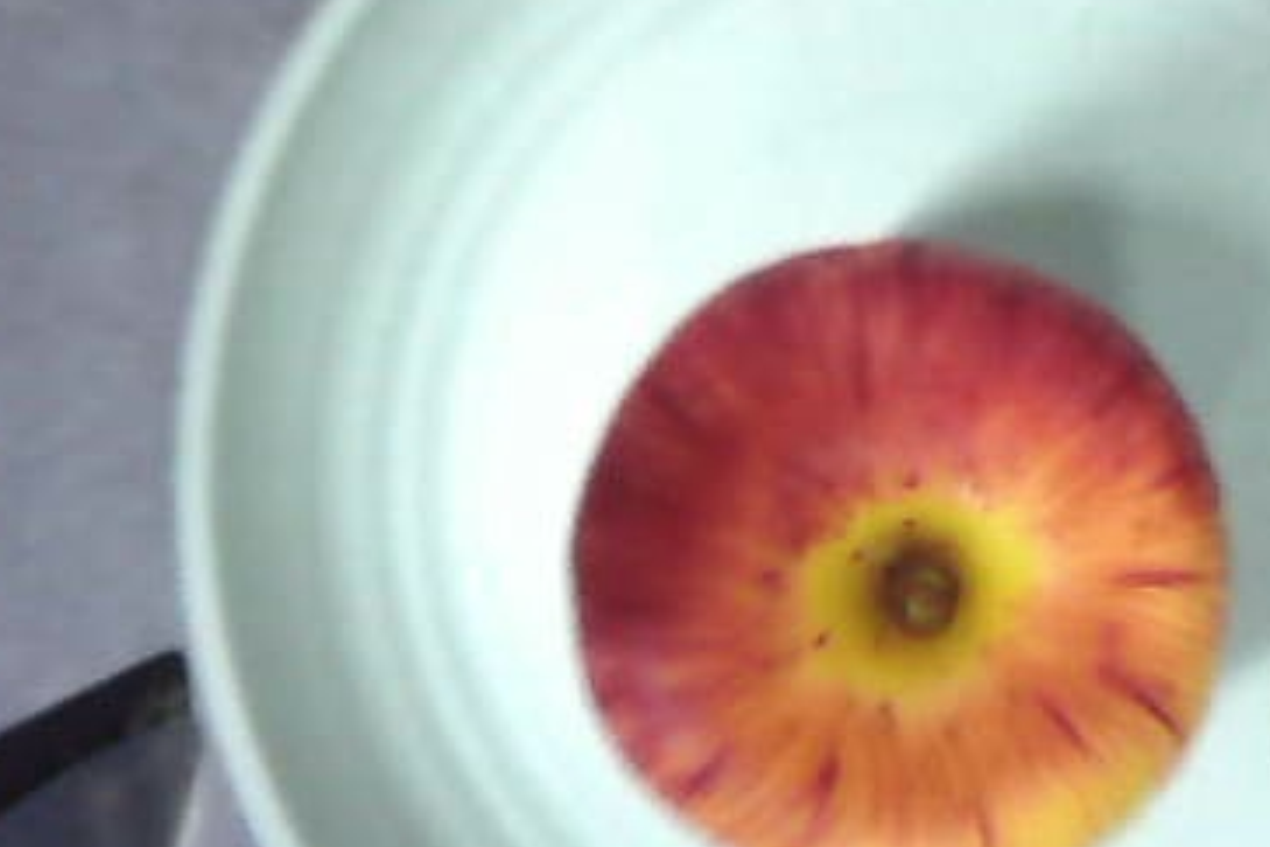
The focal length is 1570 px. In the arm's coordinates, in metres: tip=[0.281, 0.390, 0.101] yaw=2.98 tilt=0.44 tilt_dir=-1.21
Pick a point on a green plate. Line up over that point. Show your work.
Green plate: pixel (495, 85)
Where the gripper would land: (808, 660)
Error right in the image ≈ -0.054 m
Error up in the image ≈ 0.067 m
Image right, in the arm's axes = (cos(yaw), sin(yaw)) = (cos(2.98), sin(2.98)) = (-0.987, 0.161)
Image up, in the arm's axes = (-sin(yaw), cos(yaw)) = (-0.161, -0.987)
Move = error right * image right + error up * image up = -0.054 * (-0.987, 0.161) + 0.067 * (-0.161, -0.987) = (0.043, -0.075) m
Goal = tip + move = (0.281, 0.390) + (0.043, -0.075) = (0.324, 0.315) m
Distance to move = sqrt(0.043^2 + (-0.075)^2) = 0.086 m
Already lined up (within 0.02 m)? 0.086 >= 0.02, so no
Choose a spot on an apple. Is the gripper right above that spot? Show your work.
Apple: pixel (900, 575)
Where the gripper would land: (808, 660)
Error right in the image ≈ 0.009 m
Error up in the image ≈ 0.009 m
Image right, in the arm's axes = (cos(yaw), sin(yaw)) = (cos(2.98), sin(2.98)) = (-0.987, 0.161)
Image up, in the arm's axes = (-sin(yaw), cos(yaw)) = (-0.161, -0.987)
Move = error right * image right + error up * image up = 0.009 * (-0.987, 0.161) + 0.009 * (-0.161, -0.987) = (-0.010, -0.007) m
Goal = tip + move = (0.281, 0.390) + (-0.010, -0.007) = (0.271, 0.383) m
Distance to move = sqrt((-0.010)^2 + (-0.007)^2) = 0.012 m
Lined up (within 0.02 m)? 0.012 < 0.02, so yes
